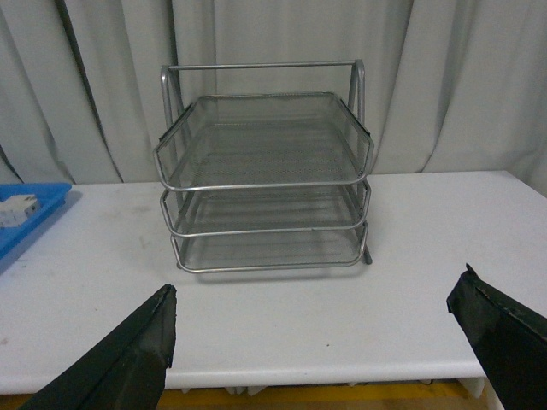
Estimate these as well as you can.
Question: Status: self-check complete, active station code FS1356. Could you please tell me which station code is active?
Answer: FS1356

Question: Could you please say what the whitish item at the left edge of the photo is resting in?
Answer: The whitish item is resting in a blue tray.

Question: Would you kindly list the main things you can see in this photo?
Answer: I can see a tiered mesh rack, a white table, pale curtains, part of a blue tray with a whitish item in it, and two dark gripper fingers.

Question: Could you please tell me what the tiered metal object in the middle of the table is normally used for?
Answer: It is normally used for holding and organising items on its separate levels.

Question: Tell me if the point at (251,79) is beyond 400 millimeters from the camera. Answer yes or no.
Answer: yes

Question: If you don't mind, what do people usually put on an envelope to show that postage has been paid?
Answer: A postage stamp

